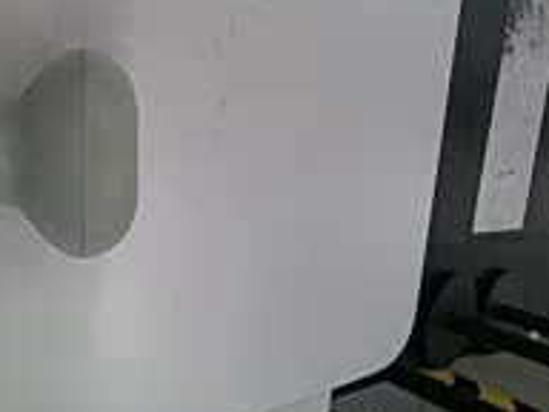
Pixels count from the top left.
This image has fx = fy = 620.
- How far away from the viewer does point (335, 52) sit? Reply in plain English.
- Roughly 363 mm.
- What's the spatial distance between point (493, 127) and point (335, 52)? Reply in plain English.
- 2043 mm or so.
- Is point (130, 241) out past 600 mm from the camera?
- No.
